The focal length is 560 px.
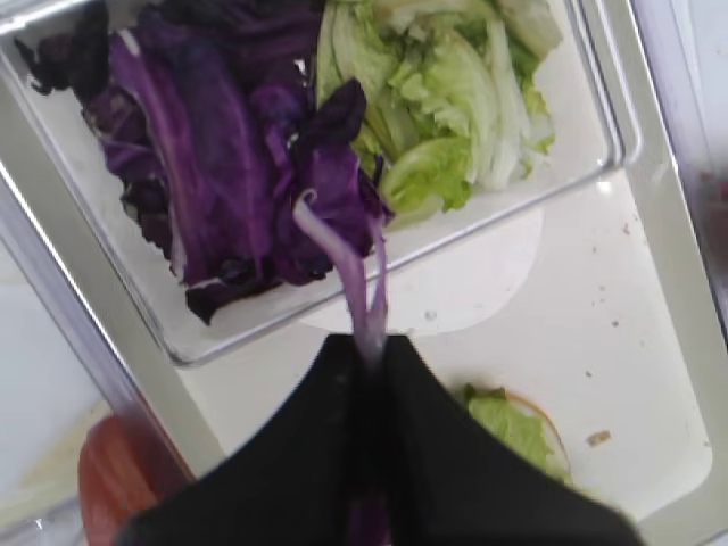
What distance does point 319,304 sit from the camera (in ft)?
0.841

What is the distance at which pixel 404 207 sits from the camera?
0.755 ft

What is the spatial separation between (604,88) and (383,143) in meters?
0.110

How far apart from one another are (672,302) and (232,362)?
22.3 cm

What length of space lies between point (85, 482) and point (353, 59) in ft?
0.636

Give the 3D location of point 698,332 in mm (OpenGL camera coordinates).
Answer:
(173, -44, -292)

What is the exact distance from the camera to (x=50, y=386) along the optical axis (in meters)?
0.244

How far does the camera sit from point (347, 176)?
8.43 inches

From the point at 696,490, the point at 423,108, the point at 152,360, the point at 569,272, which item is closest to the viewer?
the point at 423,108

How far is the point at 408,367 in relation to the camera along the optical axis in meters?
0.099

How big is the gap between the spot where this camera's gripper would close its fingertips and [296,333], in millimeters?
141

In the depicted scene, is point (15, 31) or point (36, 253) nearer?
point (15, 31)

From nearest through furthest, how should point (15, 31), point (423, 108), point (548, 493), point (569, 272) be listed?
point (548, 493), point (15, 31), point (423, 108), point (569, 272)

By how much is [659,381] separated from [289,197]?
22.4 centimetres

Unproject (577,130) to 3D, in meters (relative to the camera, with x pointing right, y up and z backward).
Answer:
(0.099, 0.055, -0.262)

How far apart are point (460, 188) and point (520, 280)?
7.2 centimetres

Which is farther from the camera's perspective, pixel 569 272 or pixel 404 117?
pixel 569 272

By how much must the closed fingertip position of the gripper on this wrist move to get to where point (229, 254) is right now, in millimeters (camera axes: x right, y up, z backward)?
(-53, 25, -92)

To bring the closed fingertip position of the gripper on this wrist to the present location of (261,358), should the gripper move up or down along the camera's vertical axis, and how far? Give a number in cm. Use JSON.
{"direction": "down", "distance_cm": 2.3}

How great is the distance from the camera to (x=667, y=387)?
0.300 meters

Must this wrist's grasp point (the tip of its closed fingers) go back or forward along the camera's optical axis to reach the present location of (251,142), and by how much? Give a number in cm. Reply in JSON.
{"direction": "forward", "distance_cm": 8.4}

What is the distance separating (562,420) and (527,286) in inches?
3.06

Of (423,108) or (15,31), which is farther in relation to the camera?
(423,108)

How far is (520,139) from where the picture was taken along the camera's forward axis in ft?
0.752

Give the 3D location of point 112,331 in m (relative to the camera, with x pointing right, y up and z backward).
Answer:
(-0.110, -0.037, -0.244)

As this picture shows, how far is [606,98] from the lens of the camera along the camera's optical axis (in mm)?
260

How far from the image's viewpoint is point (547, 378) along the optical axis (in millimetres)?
286
